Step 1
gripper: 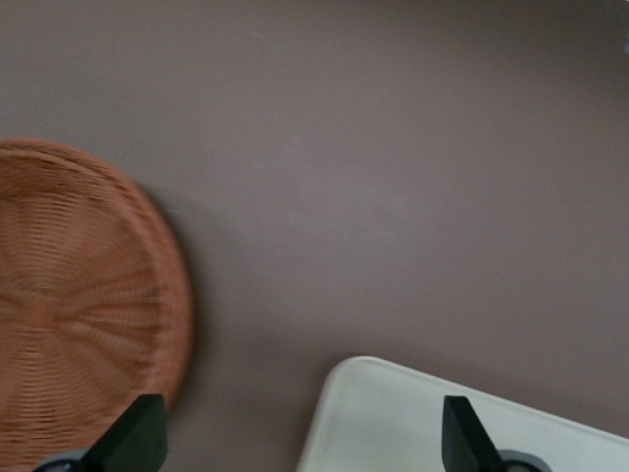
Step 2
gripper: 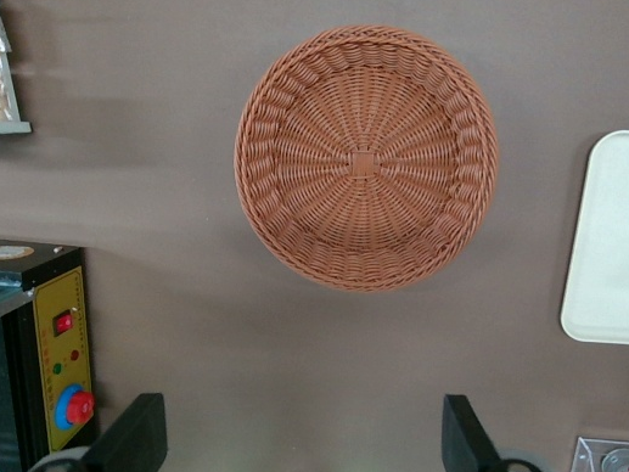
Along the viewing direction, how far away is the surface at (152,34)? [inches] 23 inches.
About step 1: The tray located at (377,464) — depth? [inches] 16 inches.
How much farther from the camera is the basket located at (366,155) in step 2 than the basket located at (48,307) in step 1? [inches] 5 inches.
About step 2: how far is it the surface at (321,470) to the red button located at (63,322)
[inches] 16 inches.
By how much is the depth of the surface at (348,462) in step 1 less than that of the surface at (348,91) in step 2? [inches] 5 inches.
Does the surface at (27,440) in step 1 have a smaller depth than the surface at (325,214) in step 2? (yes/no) Yes.
